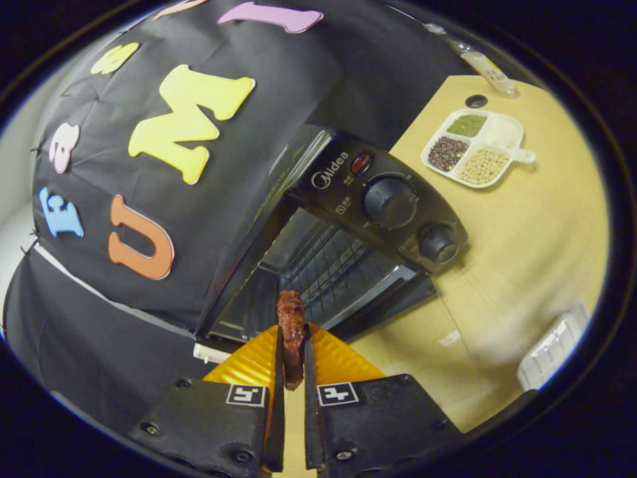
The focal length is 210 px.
Could you tell me how far apart the spot at pixel (297,194) and the black toaster oven at pixel (368,199) really are (inches)?
1.8
When you look at this picture and think about how far things are from the camera, which would you say is nearer, the spot at pixel (176,183) or the black toaster oven at pixel (368,199)?
black toaster oven at pixel (368,199)
Taking the spot at pixel (324,388) as the reference, how far behind it is the spot at pixel (424,353) in depth (inches)?
4.5
Give the depth of the spot at pixel (235,158) relative to the camera. (in inches)
19.2
